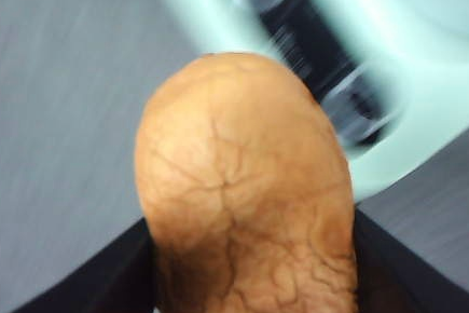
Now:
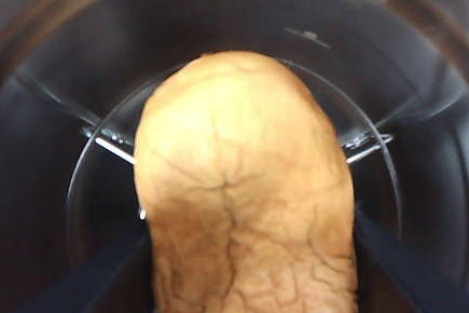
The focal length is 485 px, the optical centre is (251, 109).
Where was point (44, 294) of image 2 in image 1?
on the gripper
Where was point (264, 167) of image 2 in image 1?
moved
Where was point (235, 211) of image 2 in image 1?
moved
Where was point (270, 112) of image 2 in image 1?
moved
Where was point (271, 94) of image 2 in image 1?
moved
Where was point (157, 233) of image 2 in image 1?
on the gripper
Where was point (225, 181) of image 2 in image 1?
moved
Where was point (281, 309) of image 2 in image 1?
moved
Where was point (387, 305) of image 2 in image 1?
on the gripper
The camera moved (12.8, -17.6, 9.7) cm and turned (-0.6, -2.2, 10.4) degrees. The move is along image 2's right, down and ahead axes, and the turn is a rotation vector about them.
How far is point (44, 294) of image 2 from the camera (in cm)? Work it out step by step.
Same point in image 1: it moves with the camera, so can't triangulate
Depth ≈ 8.2 cm
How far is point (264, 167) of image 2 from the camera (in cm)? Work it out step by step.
Same point in image 1: it moved, so can't triangulate
Depth ≈ 10.6 cm
